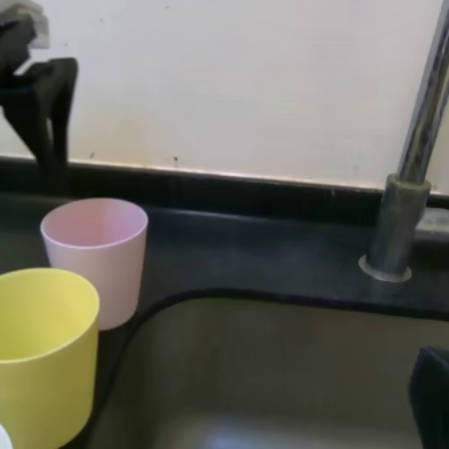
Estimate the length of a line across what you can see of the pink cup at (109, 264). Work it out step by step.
Real size ≈ 6.5 cm
Opposite edges: (49, 264), (143, 264)
Size in the image = 143 - 49 = 94 px
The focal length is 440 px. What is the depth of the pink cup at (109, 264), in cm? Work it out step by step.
Depth = focal length × real size / size in the image = 440 × 6.5 / 94 = 30.4 cm
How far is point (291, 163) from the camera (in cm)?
47.9
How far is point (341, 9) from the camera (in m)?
0.408
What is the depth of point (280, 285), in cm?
38.4
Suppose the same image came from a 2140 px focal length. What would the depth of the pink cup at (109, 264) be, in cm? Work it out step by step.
Depth = focal length × real size / size in the image = 2140 × 6.5 / 94 = 148.0 cm
